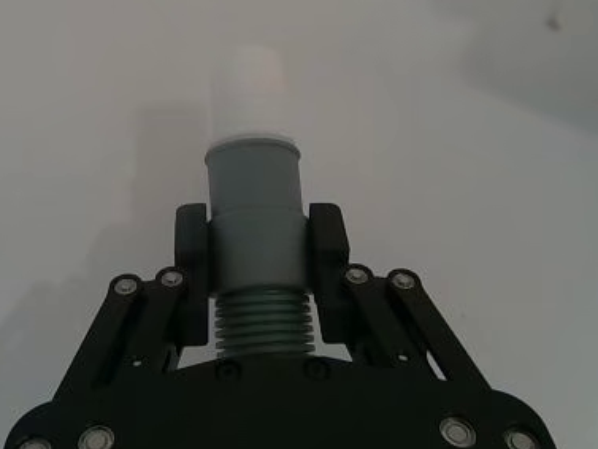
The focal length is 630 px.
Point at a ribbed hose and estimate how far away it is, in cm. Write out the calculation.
Position in the image: (260, 319)
Endpoints: (215, 323), (309, 319)
Size in the image = √((309 - 215)² + (323 - 319)²) = 94 px
True size ≈ 2.3 cm
Depth = focal length × true size / size in the image = 630 × 2.3 / 94 = 15.4 cm
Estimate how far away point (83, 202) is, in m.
0.235
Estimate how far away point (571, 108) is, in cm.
23.1
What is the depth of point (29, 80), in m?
0.262
